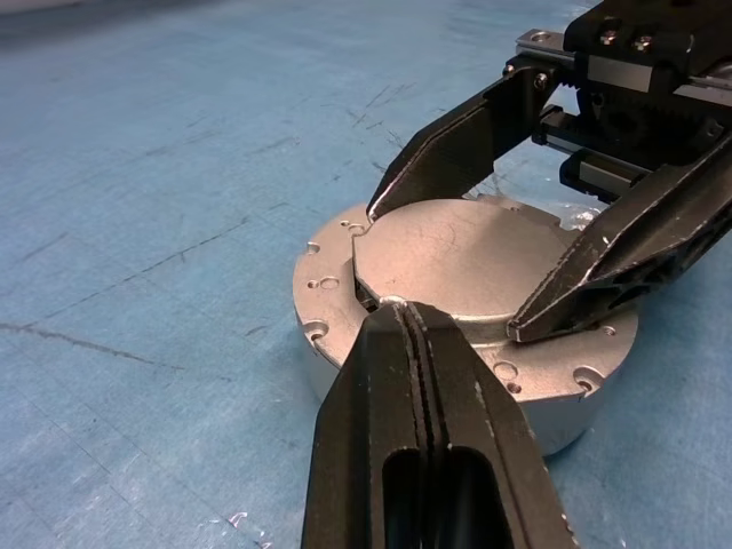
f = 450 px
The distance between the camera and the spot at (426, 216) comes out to 5.4 inches.
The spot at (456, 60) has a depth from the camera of 14.3 inches.
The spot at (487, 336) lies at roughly 4.3 inches from the camera.
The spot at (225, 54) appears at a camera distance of 14.6 inches.
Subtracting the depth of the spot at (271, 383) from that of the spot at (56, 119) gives 5.4 inches.
